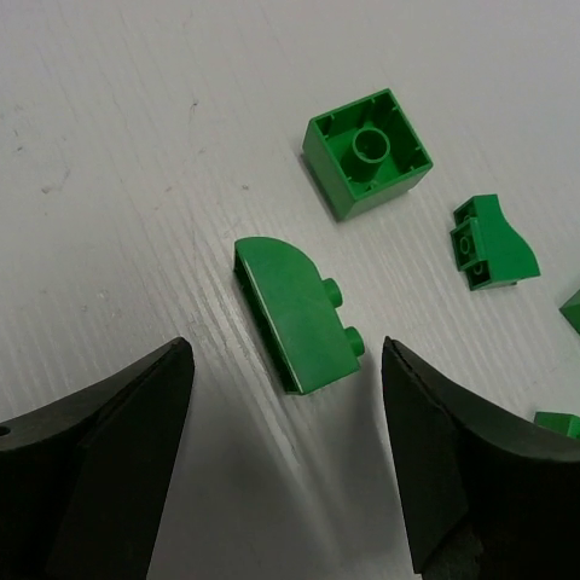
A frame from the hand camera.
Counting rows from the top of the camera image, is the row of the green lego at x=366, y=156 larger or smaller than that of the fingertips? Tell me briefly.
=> The row number is smaller for the green lego at x=366, y=156.
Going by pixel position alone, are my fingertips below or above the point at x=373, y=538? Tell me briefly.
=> The fingertips appear above the point at x=373, y=538 in the frame.
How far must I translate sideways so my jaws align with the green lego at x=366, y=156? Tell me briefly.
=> 3 cm right to line up with the green lego at x=366, y=156.
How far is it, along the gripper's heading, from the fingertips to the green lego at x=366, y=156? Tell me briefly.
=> Around 6 cm to go.
